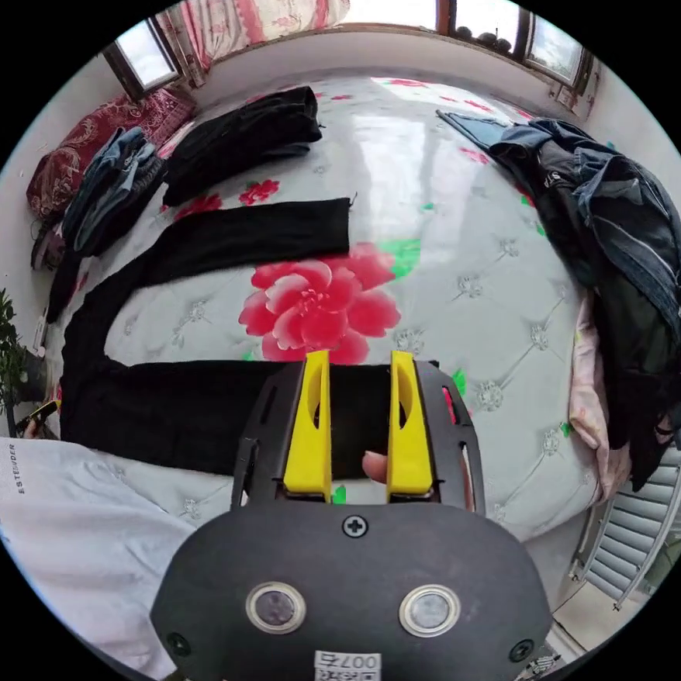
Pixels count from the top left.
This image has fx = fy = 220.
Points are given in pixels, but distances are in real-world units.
distance the point at (381, 547) to the point at (378, 337):
9.4 inches.
which nearer the point at (472, 396) or the point at (192, 353):
The point at (472, 396).
distance between the point at (192, 353) and the point at (376, 166):
19.4 inches.
the point at (378, 337) range from camera:
10.4 inches.
farthest of the point at (456, 315) and the point at (381, 547):
The point at (456, 315).
